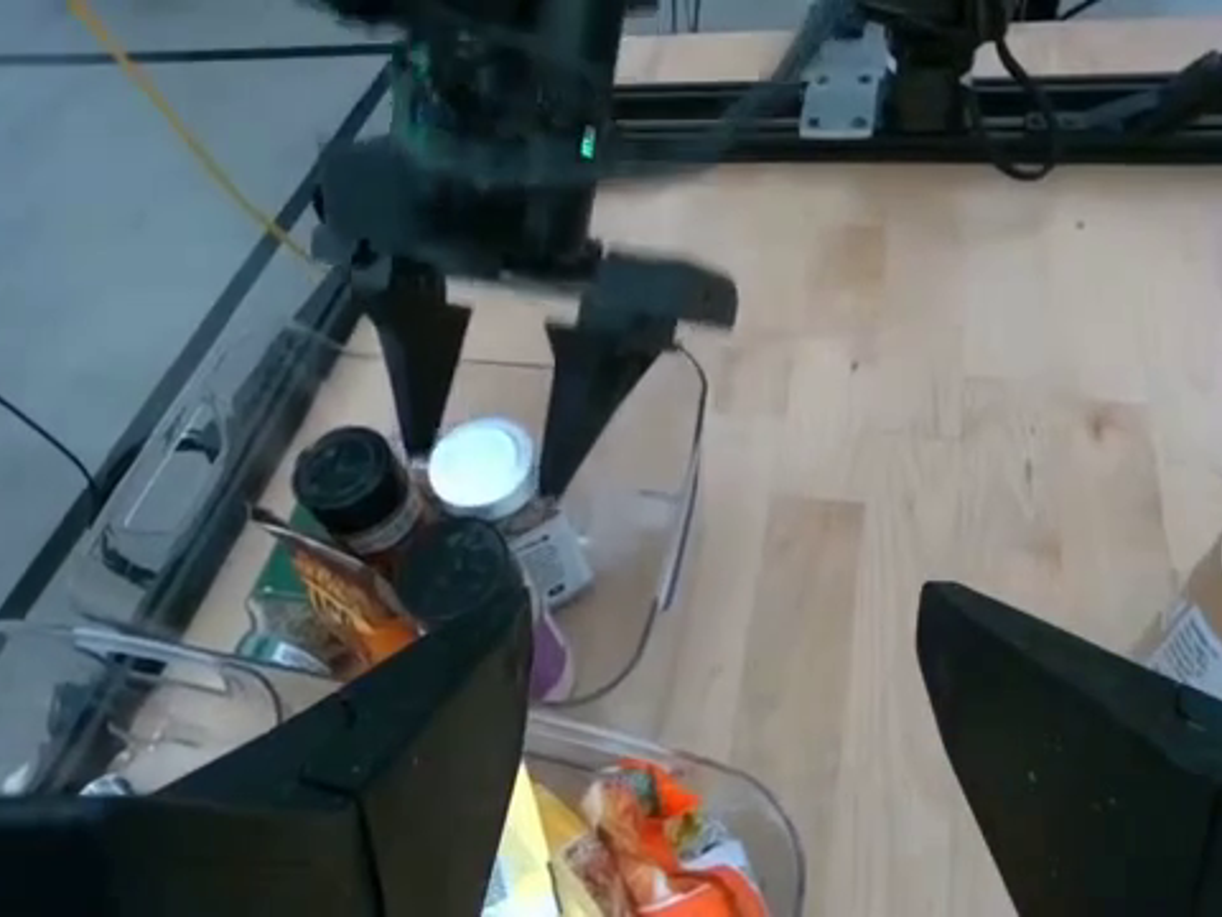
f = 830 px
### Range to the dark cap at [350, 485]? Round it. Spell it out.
Twelve inches.

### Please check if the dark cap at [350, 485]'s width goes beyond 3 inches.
No.

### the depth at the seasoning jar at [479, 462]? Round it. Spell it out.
Thirteen inches.

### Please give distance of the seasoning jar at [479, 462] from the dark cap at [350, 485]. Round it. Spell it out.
Two inches.

